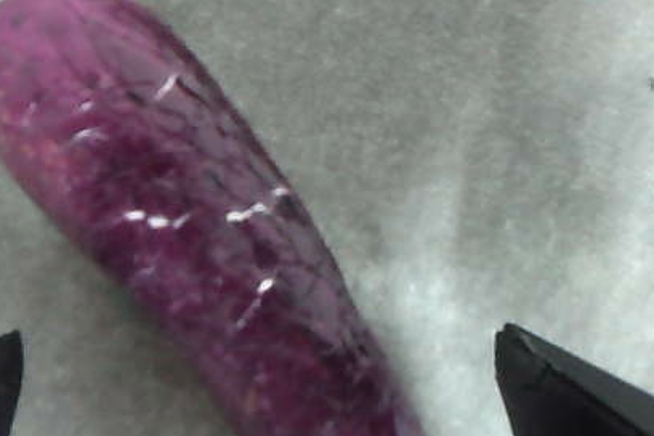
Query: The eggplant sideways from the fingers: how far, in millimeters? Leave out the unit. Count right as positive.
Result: -10
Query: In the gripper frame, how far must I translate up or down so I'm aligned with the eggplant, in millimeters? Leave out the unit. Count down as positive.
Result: -19
